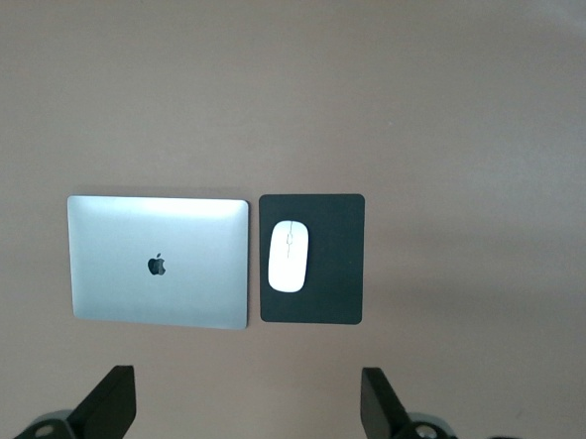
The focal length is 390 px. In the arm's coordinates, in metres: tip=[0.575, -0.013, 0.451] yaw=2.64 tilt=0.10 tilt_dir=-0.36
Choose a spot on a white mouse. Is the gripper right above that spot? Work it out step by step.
White mouse: pixel (290, 238)
Where the gripper would land: (294, 252)
Offset right in the image ≈ -0.008 m
Offset up in the image ≈ 0.023 m
Image right, in the arm's axes = (cos(yaw), sin(yaw)) = (cos(2.64), sin(2.64)) = (-0.877, 0.481)
Image up, in the arm's axes = (-sin(yaw), cos(yaw)) = (-0.481, -0.877)
Move = offset right × image right + offset up × image up = -0.008 × (-0.877, 0.481) + 0.023 × (-0.481, -0.877) = (-0.004, -0.024) m
New position = tip + move = (0.575, -0.013) + (-0.004, -0.024) = (0.571, -0.037) m
Length of the move = √((-0.004)² + (-0.024)²) = 0.024 m
Lined up (within 0.02 m)? 0.024 ≥ 0.02, so no
